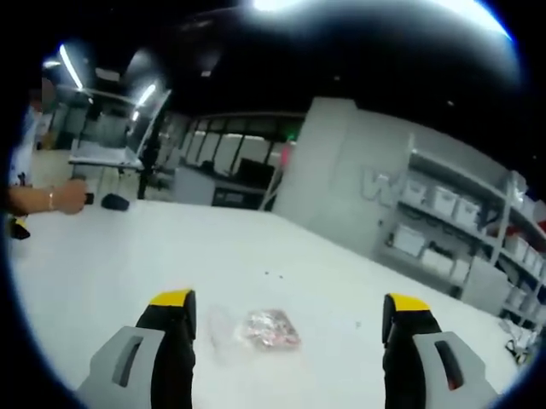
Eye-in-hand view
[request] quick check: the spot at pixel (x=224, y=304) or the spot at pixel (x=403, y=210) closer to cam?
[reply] the spot at pixel (x=224, y=304)
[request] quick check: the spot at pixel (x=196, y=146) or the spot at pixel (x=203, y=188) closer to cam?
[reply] the spot at pixel (x=203, y=188)
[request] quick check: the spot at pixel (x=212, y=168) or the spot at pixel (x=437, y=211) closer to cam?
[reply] the spot at pixel (x=437, y=211)
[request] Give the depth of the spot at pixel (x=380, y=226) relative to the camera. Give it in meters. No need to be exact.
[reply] ~2.4 metres
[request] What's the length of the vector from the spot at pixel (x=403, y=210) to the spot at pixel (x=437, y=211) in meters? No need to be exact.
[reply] ~0.8 metres
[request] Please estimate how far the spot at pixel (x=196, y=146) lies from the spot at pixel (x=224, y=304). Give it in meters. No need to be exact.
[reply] ~5.3 metres
